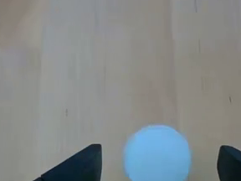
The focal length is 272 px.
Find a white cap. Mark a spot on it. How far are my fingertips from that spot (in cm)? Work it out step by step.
Where the fingertips would meet: pixel (162, 159), depth ≈ 11.0 cm
White cap: pixel (156, 159), depth ≈ 10.2 cm
Ahead = object depth − fingertip depth = 10.2 − 11.0 = -0.8 cm
Right of the fingertips ≈ -0.3 cm
Down from the fingertips ≈ -0.1 cm
Total distance = √(ahead² + right² + down²) = √((-0.8)² + (-0.3)² + (-0.1)²) = 0.9 cm
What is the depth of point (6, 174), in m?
0.169
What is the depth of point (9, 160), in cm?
17.1
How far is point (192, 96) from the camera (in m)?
0.173
